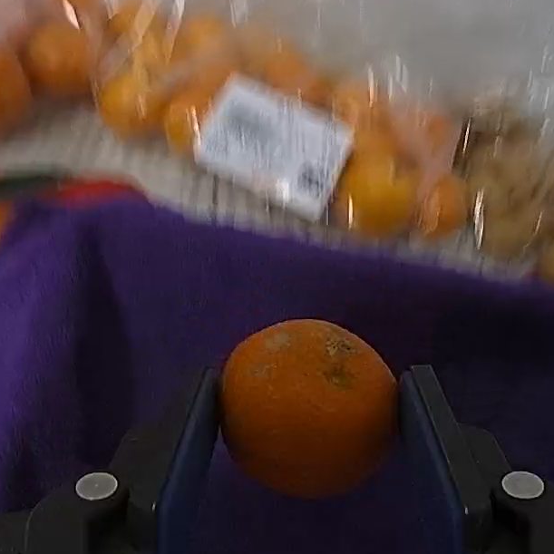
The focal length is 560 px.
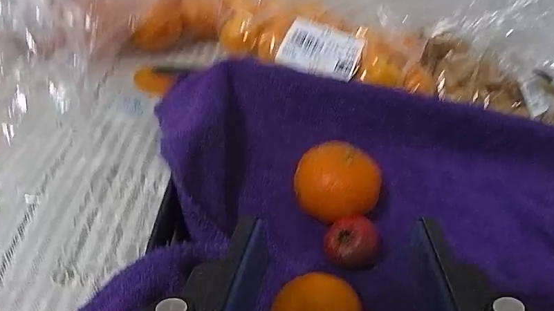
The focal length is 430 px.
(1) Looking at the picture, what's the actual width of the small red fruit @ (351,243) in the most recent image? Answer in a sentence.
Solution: The small red fruit @ (351,243) in the most recent image measures 25 mm across.
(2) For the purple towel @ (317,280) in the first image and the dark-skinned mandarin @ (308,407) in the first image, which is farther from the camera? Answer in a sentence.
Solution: Between the purple towel @ (317,280) in the first image and the dark-skinned mandarin @ (308,407) in the first image, the object deeper in the scene is the purple towel.
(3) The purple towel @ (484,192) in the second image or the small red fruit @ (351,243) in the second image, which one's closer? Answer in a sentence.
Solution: Weighing the small red fruit @ (351,243) in the second image against the purple towel @ (484,192) in the second image for camera distance, the nearer is the small red fruit.
